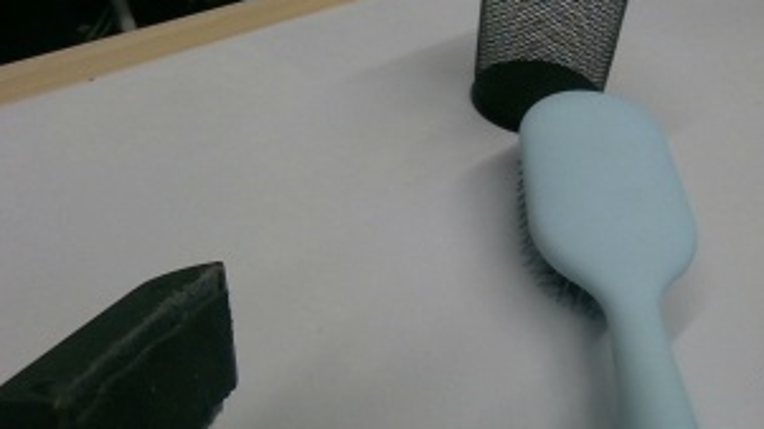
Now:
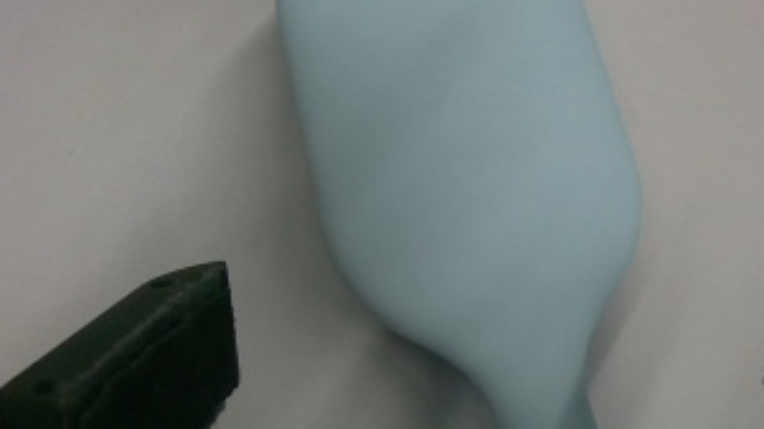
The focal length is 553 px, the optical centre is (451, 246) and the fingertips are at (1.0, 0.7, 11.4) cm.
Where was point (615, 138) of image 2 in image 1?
[682, 206]
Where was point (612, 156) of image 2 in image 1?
[680, 212]
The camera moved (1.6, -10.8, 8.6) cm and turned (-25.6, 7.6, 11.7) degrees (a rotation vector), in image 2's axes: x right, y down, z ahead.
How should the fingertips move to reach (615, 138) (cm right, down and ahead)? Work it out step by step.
Match in image 1: (682, 206)
Lens distortion: small
With the camera's turn undone = (682, 206) rotated by (25.6, -7.6, -11.7) degrees = (588, -107)
Disparity in y = -107 - 138 = -245 px
Pixels from centre = -107 - 246 = -353 px
Depth = (focal length * move down - pixels from centre * move ahead) / disparity = (553 * (-10.8) - (-353) * 8.6) / (-245) = (-5972.4 - (-3035.8)) / (-245) = -2936.6 / (-245) = 12.0 cm
Right of the camera = (x - centre x) * depth / focal length = (615 - 451) * 12.0 / 553 = 3.6 cm
Down from the camera = (y - centre y) * depth / focal length = (138 - 246) * 12.0 / 553 = -2.3 cm
From the fingertips = (right, down, depth) - fingertips = (3.6, -2.3, 12.0) - (1.0, 0.7, 11.4) = (2.6, -3.0, 0.6) cm
Between the fingers? no
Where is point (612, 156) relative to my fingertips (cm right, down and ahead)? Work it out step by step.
Match in image 1: (680, 212)
Lens distortion: small
With the camera's turn undone = (680, 212) rotated by (25.6, -7.6, -11.7) degrees = (586, -99)
Disparity in y = -99 - 156 = -255 px
Pixels from centre = -99 - 246 = -345 px
Depth = (focal length * move down - pixels from centre * move ahead) / disparity = (553 * (-10.8) - (-345) * 8.6) / (-255) = (-5972.4 - (-2967)) / (-255) = -3005.4 / (-255) = 11.8 cm
Right of the camera = (x - centre x) * depth / focal length = (612 - 451) * 11.8 / 553 = 3.4 cm
Down from the camera = (y - centre y) * depth / focal length = (156 - 246) * 11.8 / 553 = -1.9 cm
From the fingertips = (right, down, depth) - fingertips = (3.4, -1.9, 11.8) - (1.0, 0.7, 11.4) = (2.4, -2.6, 0.4) cm
Between the fingers? no
